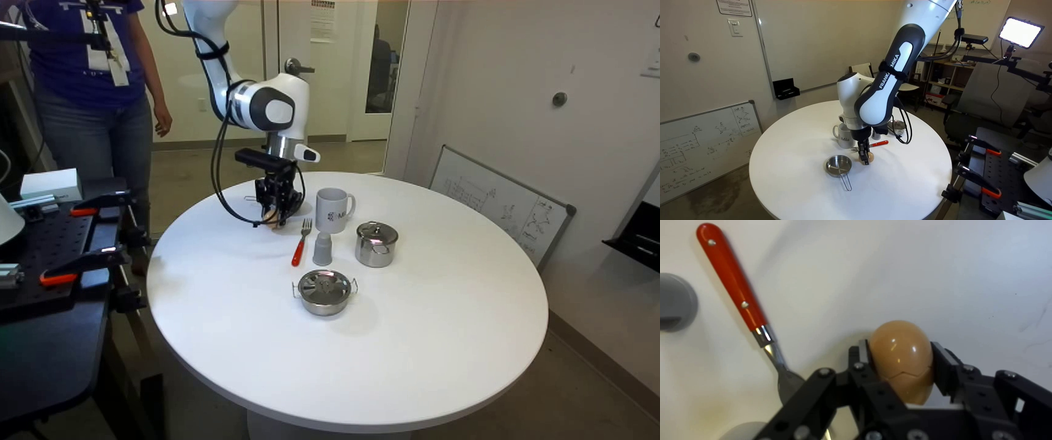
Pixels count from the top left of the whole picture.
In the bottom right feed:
i need the depth for the tan egg at pixel (900, 342)
Options: 8.2 cm | 4.7 cm | 25.0 cm | 14.3 cm

14.3 cm

I'd like the distance from the camera to the red-handled fork at pixel (732, 277).
Options: 17.0 cm | 8.4 cm

17.0 cm

Report the depth value at point (710, 402).
Options: 19.0 cm | 9.6 cm

19.0 cm

How far away does point (810, 358) sit from the point where this was shot?
Options: 18.5 cm | 9.0 cm

18.5 cm

From where this photo was taken, how far away is point (891, 282)?
Options: 10.7 cm | 17.8 cm

17.8 cm

The red-handled fork at pixel (732, 277) to the tan egg at pixel (900, 342), how far?
Options: 36.4 cm | 22.0 cm | 60.0 cm | 13.4 cm

13.4 cm

